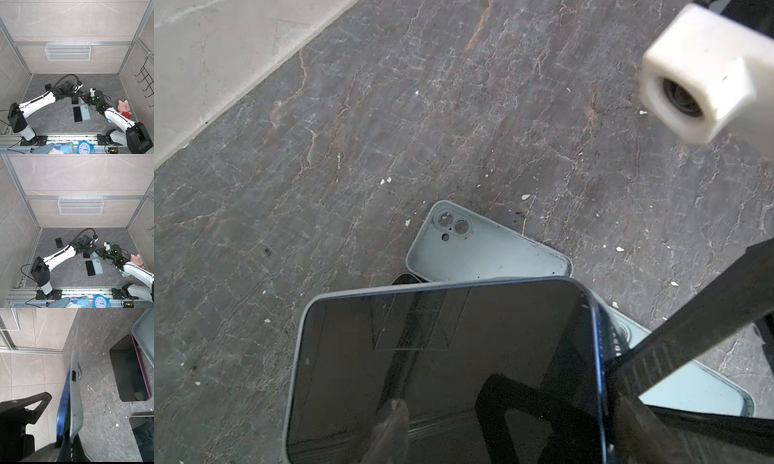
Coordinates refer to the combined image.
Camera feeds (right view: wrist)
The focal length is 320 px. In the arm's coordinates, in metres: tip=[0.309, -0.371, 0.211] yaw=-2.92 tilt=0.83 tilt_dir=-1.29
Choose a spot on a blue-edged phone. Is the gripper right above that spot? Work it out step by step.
Blue-edged phone: pixel (451, 387)
Going straight down, the gripper lands at: (510, 416)
Error right in the image ≈ -0.022 m
Error up in the image ≈ 0.008 m
Image right, in the arm's axes = (cos(yaw), sin(yaw)) = (cos(-2.92), sin(-2.92)) = (-0.976, -0.220)
Image up, in the arm's axes = (-sin(yaw), cos(yaw)) = (0.220, -0.976)
Move = error right * image right + error up * image up = -0.022 * (-0.976, -0.220) + 0.008 * (0.220, -0.976) = (0.023, -0.003) m
Target = tip + move = (0.309, -0.371) + (0.023, -0.003) = (0.332, -0.374) m
Distance to move = sqrt(0.023^2 + (-0.003)^2) = 0.023 m
Lined up (within 0.02 m)? 0.023 >= 0.02, so no
